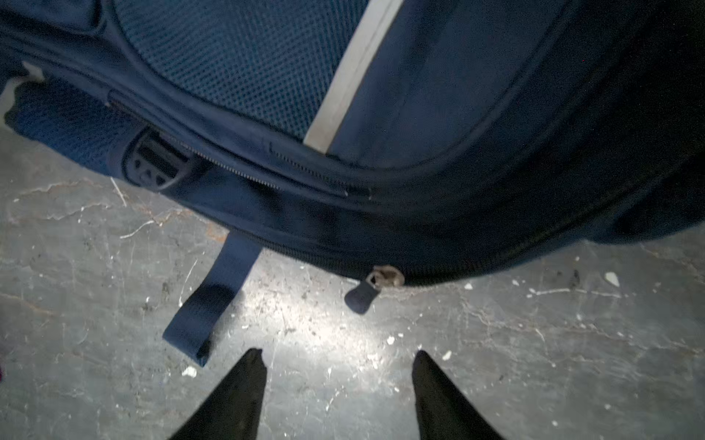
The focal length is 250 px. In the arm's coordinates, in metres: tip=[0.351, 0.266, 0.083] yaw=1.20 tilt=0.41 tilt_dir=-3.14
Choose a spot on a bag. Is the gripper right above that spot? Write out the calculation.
Bag: pixel (409, 142)
Spot straight below the gripper: (352, 290)
Error right in the image ≈ 0.028 m
Error up in the image ≈ 0.077 m
Image right, in the arm's axes = (cos(yaw), sin(yaw)) = (cos(1.20), sin(1.20)) = (0.362, 0.932)
Image up, in the arm's axes = (-sin(yaw), cos(yaw)) = (-0.932, 0.362)
Move = error right × image right + error up × image up = 0.028 × (0.362, 0.932) + 0.077 × (-0.932, 0.362) = (-0.062, 0.054) m
Target = tip + move = (0.351, 0.266) + (-0.062, 0.054) = (0.289, 0.320) m
Length of the move = √((-0.062)² + 0.054²) = 0.082 m
Lined up (within 0.02 m)? 0.082 ≥ 0.02, so no
